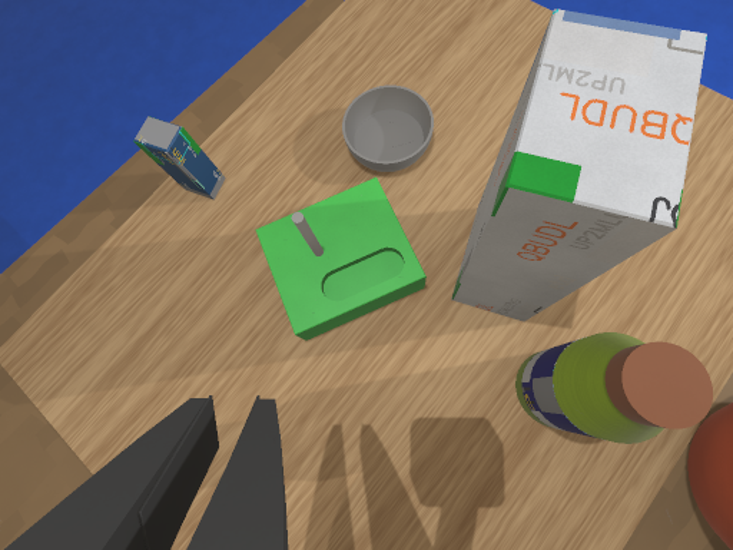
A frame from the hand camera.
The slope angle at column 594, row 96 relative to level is 0°.
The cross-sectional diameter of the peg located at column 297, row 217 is 0.6 centimeters.
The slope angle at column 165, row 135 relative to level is 1°.
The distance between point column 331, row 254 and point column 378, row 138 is 11.0 centimeters.
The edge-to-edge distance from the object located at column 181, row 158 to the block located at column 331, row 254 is 6.0 centimeters.
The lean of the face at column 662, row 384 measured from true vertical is 90°.
